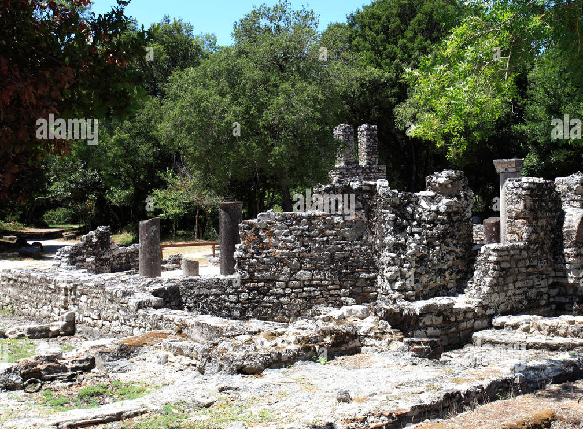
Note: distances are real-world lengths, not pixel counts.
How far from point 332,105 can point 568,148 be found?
1301cm

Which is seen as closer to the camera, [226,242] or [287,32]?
[226,242]

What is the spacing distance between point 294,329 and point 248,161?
18231mm

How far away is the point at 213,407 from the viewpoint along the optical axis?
622 cm

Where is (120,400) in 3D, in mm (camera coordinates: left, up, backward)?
(2077, -2259, -6820)

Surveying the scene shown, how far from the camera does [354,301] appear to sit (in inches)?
453

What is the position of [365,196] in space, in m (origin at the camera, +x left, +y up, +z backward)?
(-1.55, 0.37, -11.51)

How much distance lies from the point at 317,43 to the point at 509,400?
25149 millimetres

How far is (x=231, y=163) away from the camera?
85.6ft

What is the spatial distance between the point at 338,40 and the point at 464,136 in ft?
28.5

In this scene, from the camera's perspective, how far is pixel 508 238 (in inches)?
443

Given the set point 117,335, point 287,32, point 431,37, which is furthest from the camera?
point 431,37

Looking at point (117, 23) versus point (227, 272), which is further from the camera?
point (227, 272)

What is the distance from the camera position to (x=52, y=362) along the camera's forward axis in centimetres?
774

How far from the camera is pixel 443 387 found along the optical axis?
6366 millimetres

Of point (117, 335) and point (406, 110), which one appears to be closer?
point (117, 335)

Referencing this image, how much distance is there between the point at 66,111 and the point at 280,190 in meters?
28.6

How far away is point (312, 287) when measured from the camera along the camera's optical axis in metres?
11.5

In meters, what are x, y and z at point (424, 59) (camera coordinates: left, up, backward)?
(-2.08, 2.42, -8.67)

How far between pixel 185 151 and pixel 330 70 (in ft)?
27.8

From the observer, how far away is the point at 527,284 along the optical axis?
35.9 feet

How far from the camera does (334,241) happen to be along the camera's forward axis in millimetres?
11526

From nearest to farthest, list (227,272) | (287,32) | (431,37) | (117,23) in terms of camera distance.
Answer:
(117,23), (227,272), (287,32), (431,37)
